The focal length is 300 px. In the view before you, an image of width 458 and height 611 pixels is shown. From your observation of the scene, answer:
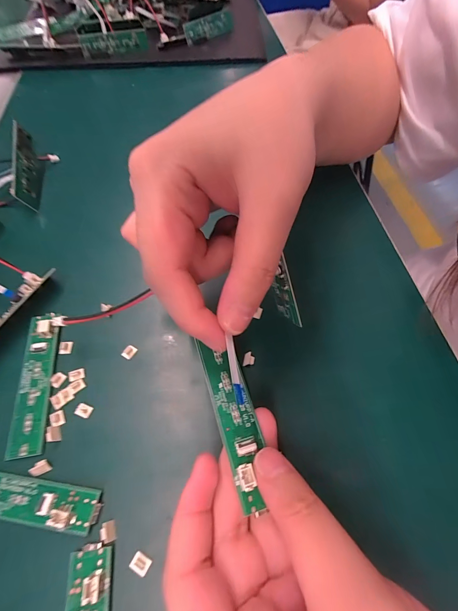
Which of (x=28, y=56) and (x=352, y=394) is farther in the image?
(x=28, y=56)

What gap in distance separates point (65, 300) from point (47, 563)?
145 millimetres

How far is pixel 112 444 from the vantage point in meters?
0.161

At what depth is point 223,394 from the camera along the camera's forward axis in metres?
0.140

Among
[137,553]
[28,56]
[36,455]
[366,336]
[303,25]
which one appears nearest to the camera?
[137,553]

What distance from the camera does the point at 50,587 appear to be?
12.6cm

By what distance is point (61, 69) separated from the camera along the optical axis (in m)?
0.386

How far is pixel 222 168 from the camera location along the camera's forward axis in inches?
4.29

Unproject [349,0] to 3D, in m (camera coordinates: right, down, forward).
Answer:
(0.279, -0.706, 0.693)

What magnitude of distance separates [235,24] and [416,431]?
548 millimetres

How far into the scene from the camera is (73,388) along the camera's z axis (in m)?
0.173

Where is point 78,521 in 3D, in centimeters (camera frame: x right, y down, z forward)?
(-6.9, 9.8, 13.7)

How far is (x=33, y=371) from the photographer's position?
6.93 inches

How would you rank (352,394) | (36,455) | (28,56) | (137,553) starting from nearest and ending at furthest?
(137,553) < (36,455) < (352,394) < (28,56)

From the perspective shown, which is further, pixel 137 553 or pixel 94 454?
pixel 94 454

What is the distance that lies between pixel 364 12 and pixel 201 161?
0.930m

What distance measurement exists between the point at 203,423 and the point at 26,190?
0.770 ft

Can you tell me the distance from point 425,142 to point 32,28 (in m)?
0.548

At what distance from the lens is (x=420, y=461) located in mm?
165

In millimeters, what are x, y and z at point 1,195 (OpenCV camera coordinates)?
(-191, -92, 254)

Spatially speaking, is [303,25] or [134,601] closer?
[134,601]

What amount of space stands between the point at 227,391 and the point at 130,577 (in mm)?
88

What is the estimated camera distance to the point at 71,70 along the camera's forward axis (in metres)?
0.386
